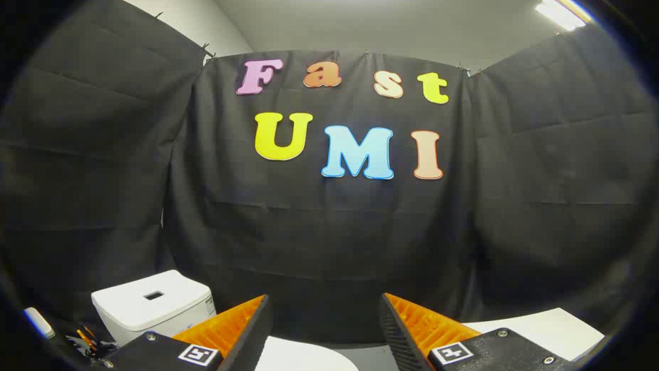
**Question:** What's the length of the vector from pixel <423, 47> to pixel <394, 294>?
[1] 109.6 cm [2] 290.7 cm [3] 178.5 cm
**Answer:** 2

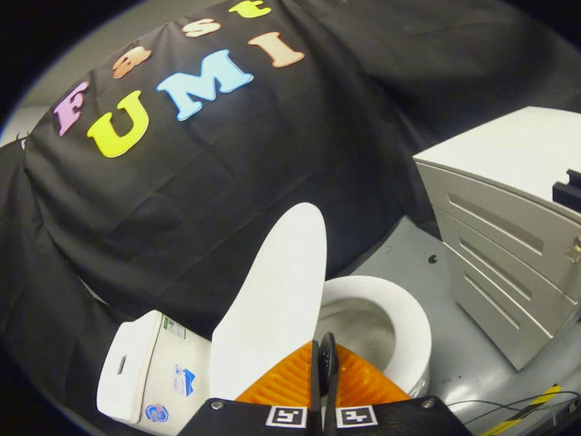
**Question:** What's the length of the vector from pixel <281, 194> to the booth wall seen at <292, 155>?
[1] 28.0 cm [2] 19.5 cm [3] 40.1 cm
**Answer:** 2

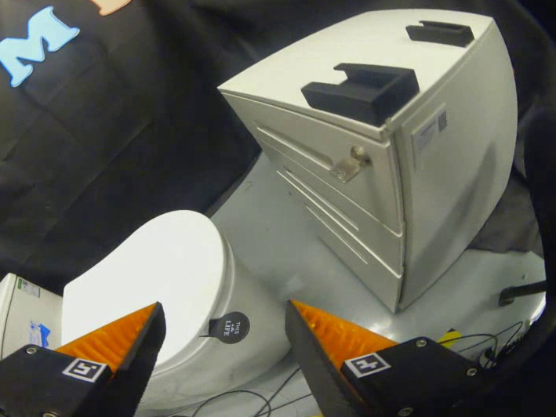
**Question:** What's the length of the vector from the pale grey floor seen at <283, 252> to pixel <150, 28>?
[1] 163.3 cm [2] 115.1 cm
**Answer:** 2

